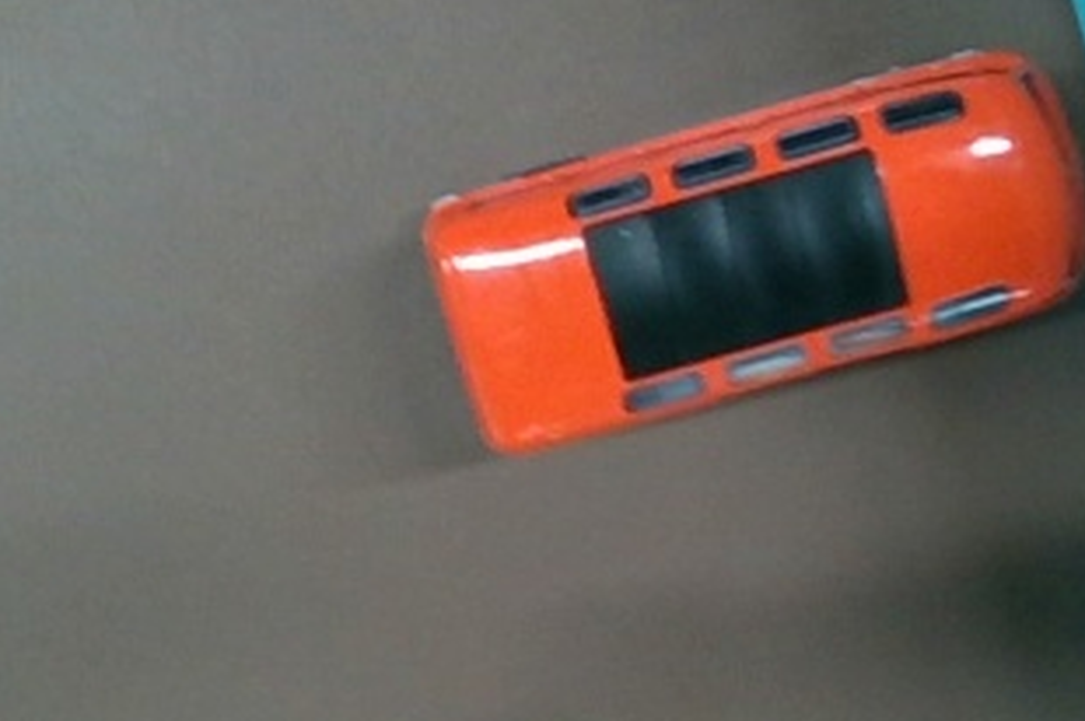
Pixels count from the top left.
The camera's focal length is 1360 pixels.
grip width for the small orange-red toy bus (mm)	46
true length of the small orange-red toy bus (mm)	113
